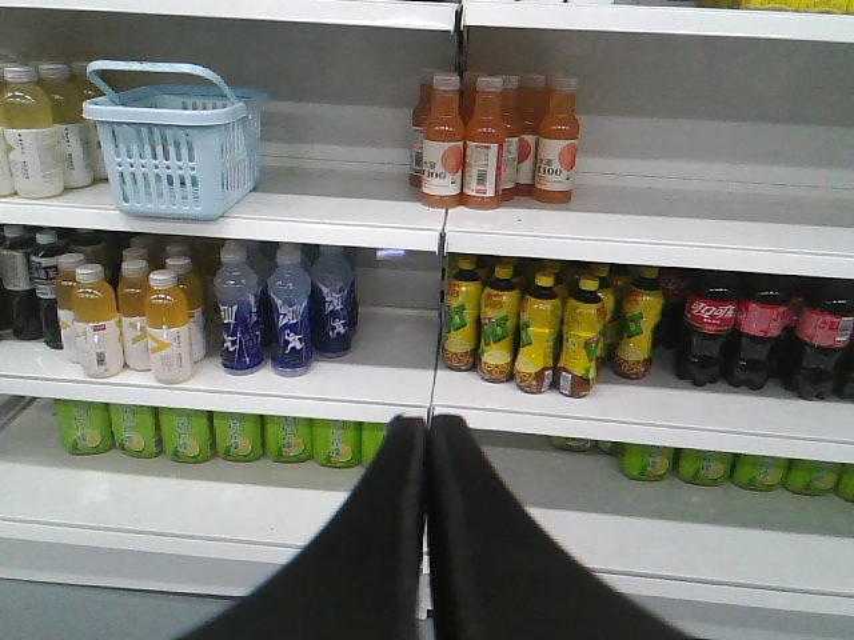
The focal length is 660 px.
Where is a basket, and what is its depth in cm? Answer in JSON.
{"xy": [179, 143], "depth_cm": 88.0}
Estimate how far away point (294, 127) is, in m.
1.25
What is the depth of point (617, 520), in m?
1.19
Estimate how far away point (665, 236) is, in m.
0.95
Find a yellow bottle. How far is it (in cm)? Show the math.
Pixel: (96, 316)
Edges: (89, 265), (102, 376)
Size in the image = sqrt((102 - 89)^2 + (376 - 265)^2) = 112 px
Physical size ≈ 18.4 cm
Distance = focal length * physical size / size in the image = 660 * 18.4 / 112 = 108.4 cm
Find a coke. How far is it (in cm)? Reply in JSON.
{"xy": [710, 306], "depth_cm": 109.3}
